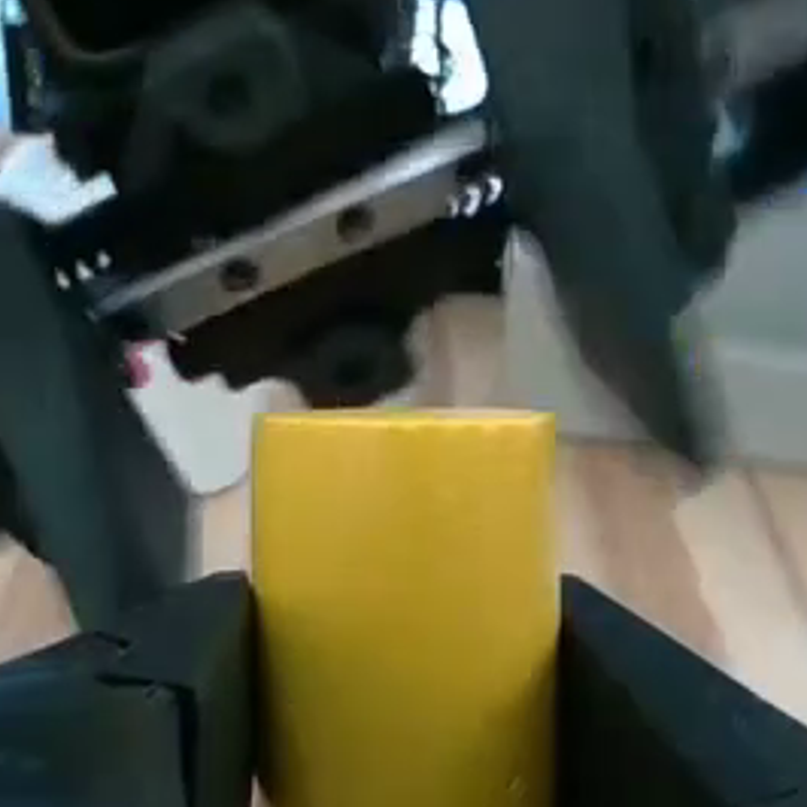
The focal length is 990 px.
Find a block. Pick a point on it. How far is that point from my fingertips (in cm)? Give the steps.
Where the fingertips would meet: pixel (389, 630), depth ≈ 11.0 cm
Block: pixel (408, 617), depth ≈ 8.8 cm
Ahead = object depth - fingertip depth = 8.8 - 11.0 = -2.2 cm
Right of the fingertips ≈ 0.0 cm
Down from the fingertips ≈ -0.5 cm
Straight-line distance = √(ahead² + right² + down²) = √((-2.2)² + 0.0² + (-0.5)²) = 2.3 cm
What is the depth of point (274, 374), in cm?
18.7
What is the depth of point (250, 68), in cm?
15.5
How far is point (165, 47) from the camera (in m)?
0.156
